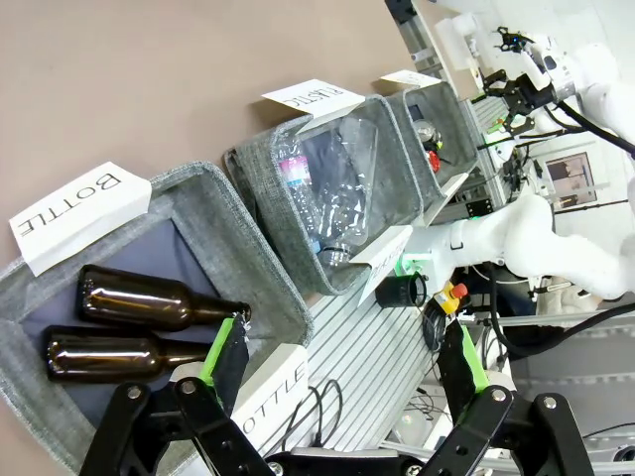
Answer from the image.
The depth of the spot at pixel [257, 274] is 392 mm.
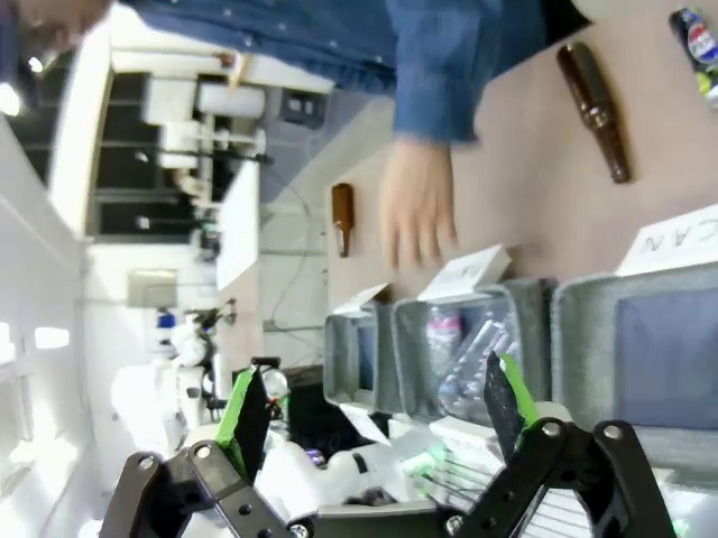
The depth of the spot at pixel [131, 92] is 5132 mm.
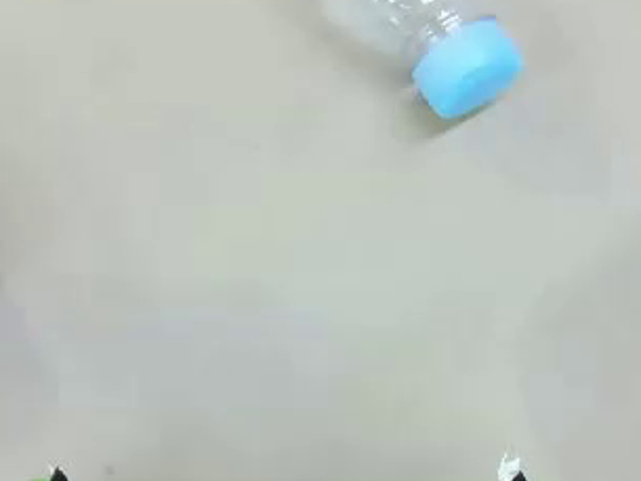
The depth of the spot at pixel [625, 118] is 248 mm.
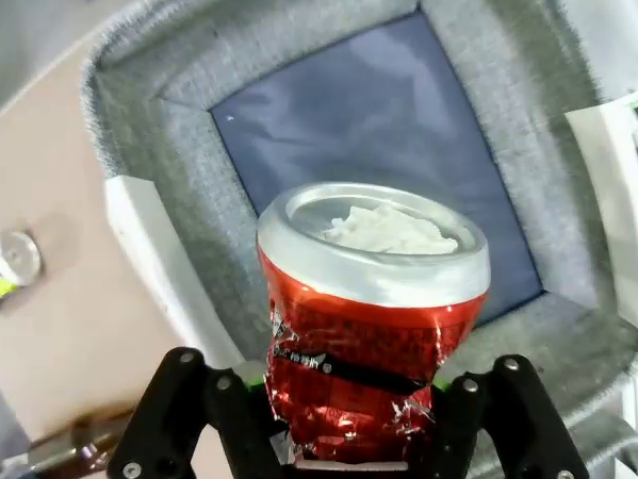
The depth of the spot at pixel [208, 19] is 175 mm.
